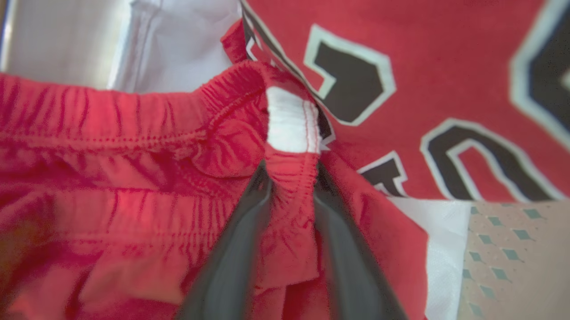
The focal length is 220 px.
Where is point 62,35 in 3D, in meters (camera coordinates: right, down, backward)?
(-0.090, -0.048, -0.082)

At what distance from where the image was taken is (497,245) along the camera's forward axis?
0.12 meters

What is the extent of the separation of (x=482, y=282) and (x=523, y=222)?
43 mm

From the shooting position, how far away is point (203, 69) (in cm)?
12.0

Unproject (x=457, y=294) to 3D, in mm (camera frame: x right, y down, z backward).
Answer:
(110, 91, -133)

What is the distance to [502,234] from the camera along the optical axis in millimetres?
123

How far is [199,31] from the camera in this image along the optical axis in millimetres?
117

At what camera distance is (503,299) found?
11.0cm

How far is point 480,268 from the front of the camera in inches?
5.05

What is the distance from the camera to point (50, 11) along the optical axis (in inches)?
3.17

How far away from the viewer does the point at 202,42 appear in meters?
0.12

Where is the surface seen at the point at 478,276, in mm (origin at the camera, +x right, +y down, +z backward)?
(119, 76, -127)

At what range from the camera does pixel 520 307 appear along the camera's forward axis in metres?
0.10
